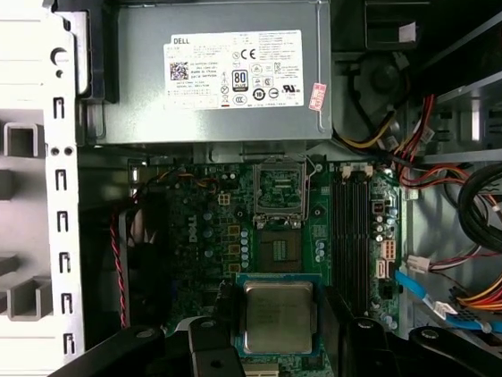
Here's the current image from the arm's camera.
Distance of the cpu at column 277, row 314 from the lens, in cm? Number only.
15.5
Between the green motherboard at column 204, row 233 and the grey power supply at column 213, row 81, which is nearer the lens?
grey power supply
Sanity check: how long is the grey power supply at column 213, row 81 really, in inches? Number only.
4.7
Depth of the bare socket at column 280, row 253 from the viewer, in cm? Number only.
34.5
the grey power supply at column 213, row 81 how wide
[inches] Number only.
3.1
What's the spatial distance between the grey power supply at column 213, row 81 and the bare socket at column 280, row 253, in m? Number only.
0.196
